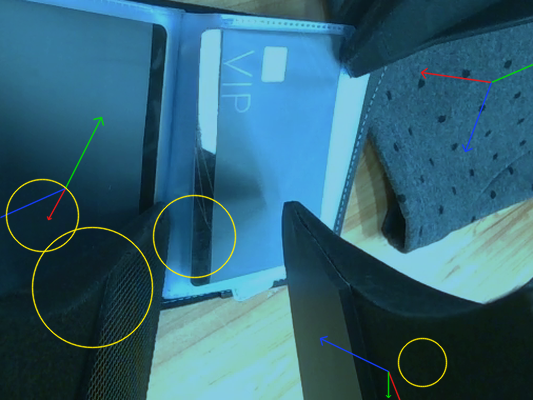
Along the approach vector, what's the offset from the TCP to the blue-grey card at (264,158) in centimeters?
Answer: 1.6 cm more.
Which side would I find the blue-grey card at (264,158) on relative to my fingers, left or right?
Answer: Pretty sure it's right.
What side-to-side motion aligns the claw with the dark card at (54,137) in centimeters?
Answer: Roughly 4.5 cm to the left.
